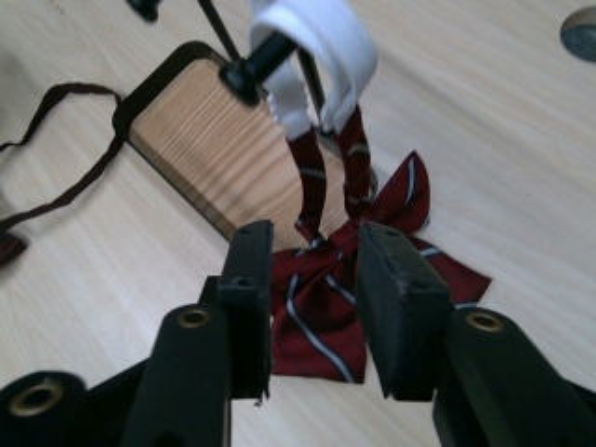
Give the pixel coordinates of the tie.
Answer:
[442, 270]

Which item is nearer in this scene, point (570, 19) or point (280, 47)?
point (280, 47)

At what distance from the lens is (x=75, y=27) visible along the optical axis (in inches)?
14.99

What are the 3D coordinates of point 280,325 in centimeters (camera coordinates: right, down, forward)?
(-1.1, 6.3, 25.0)

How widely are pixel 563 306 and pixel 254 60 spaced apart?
24.4 centimetres

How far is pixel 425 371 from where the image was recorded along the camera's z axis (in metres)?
0.076

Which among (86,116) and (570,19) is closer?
(570,19)

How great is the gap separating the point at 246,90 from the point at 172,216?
0.224 meters

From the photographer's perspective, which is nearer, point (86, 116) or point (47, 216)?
point (47, 216)

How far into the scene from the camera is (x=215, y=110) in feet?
1.039

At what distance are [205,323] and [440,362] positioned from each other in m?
0.043

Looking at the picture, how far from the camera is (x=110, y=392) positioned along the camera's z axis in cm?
6.1

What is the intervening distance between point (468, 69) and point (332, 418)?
262 mm

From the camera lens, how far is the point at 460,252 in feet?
0.883

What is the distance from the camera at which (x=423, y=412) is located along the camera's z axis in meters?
0.246

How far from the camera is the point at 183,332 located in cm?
6.5

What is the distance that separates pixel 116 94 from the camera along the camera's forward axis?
339 mm

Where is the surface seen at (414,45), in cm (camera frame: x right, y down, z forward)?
(8.9, -13.7, 31.7)
